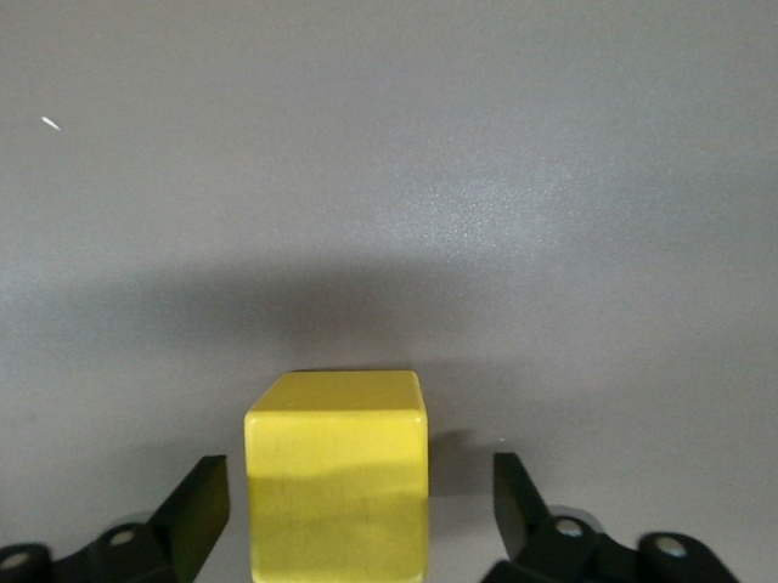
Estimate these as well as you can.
### Point to a yellow block, then give the depth in cm.
(339, 475), 13 centimeters

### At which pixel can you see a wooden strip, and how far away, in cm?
I don't see any wooden strip in this image.

